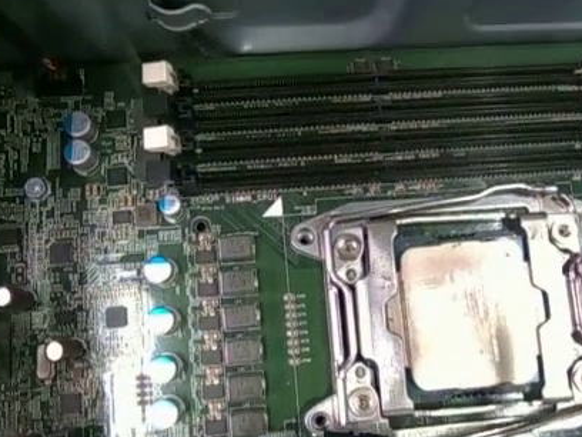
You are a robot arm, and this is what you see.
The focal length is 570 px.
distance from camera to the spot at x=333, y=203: 183 millimeters.
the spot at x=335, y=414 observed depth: 168 millimeters.
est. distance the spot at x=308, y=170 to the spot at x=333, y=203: 13 millimeters.
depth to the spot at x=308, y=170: 183 millimeters.
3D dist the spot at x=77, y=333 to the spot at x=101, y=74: 84 millimeters.
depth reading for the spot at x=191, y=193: 179 millimeters.
